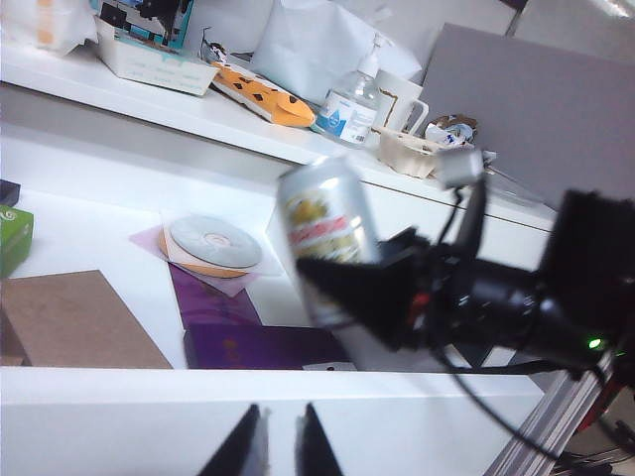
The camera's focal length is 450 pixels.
Quick sanity check: the disc seen at column 209, row 241 more than 45 centimeters out from the camera? Reply YES or NO.
Answer: YES
Quick sanity check: the green box seen at column 11, row 239 more than 20 centimeters out from the camera? Reply YES or NO.
Answer: YES
Quick sanity check: pixel column 405, row 142 more than 40 centimeters out from the camera? Reply YES or NO.
Answer: YES
Quick sanity check: the purple book seen at column 258, row 348 more than 86 centimeters out from the camera? Reply YES or NO.
Answer: NO
Quick sanity check: the brown board seen at column 74, row 323 more than 20 centimeters out from the camera? Reply YES or NO.
Answer: YES
Quick sanity check: pixel column 519, row 257 more than 40 centimeters out from the camera? Reply YES or NO.
Answer: YES
Depth to pixel column 122, row 185, please. Give it in cm. Digits only.
Answer: 54.6
Which lies at the greater depth: pixel column 163, row 365 or pixel column 313, row 339?
Answer: pixel column 313, row 339
